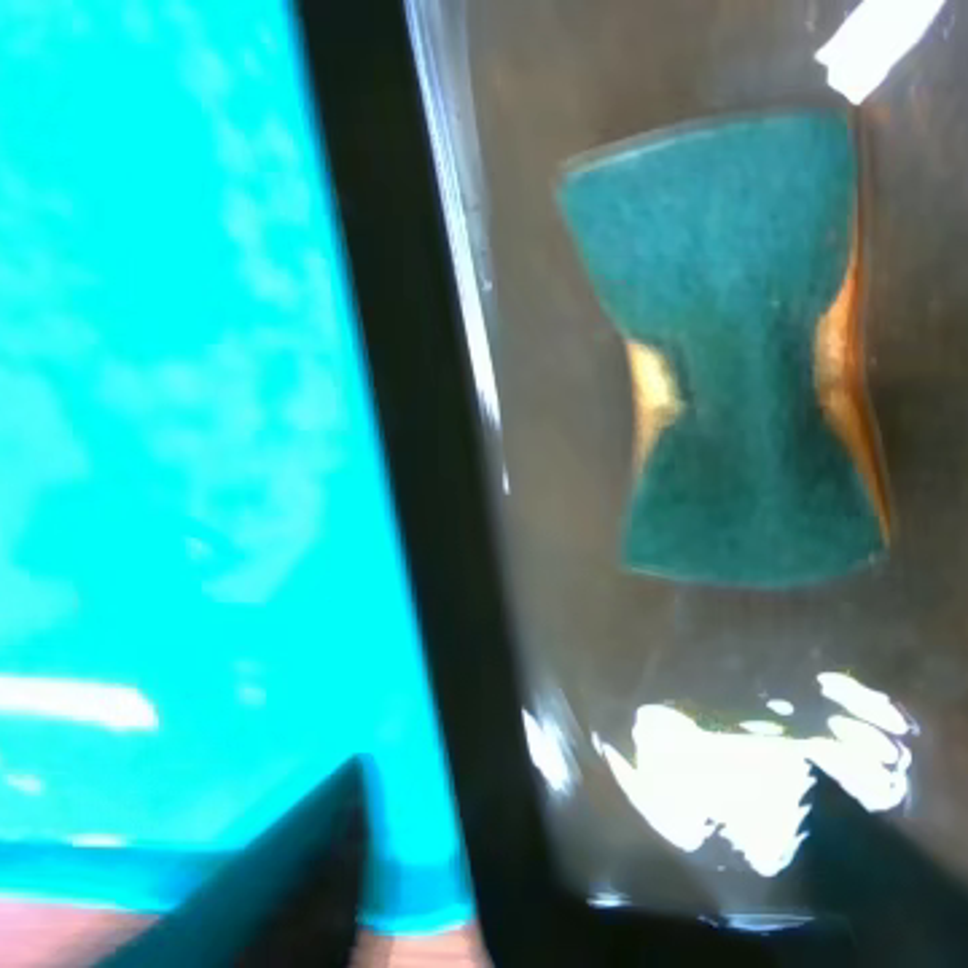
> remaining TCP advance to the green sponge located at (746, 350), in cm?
10.1
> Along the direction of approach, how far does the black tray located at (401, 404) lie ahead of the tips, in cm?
11.0
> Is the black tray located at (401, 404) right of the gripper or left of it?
left
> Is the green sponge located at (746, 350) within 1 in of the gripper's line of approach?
nope
